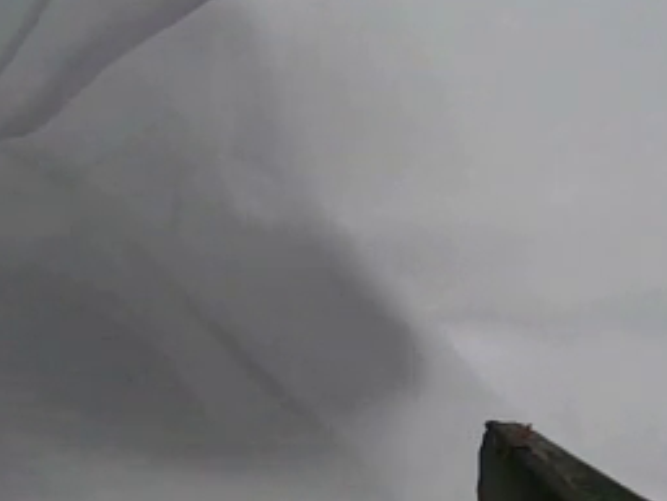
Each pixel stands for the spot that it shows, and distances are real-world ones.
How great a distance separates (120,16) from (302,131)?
1.32 inches

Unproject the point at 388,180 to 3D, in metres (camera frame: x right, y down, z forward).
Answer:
(0.009, -0.011, 0.171)

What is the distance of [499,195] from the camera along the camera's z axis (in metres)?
0.178

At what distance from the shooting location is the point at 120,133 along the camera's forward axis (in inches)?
6.10

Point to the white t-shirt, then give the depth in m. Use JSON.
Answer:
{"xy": [663, 86], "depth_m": 0.175}

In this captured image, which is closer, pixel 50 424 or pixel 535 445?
pixel 535 445

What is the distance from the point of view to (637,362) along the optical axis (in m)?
0.205

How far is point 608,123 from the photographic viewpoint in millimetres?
176

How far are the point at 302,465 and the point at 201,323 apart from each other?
0.133 ft

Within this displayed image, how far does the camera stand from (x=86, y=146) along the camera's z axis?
155 mm

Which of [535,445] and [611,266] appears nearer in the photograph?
[535,445]

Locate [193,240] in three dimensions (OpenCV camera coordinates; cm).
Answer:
(-2.3, -0.2, 16.7)

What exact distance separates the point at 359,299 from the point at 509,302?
0.094 feet

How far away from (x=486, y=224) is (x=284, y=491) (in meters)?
0.066

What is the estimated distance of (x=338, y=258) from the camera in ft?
0.576

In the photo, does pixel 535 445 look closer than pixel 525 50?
Yes

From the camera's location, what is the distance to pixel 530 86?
169 millimetres

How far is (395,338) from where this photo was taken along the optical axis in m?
0.187
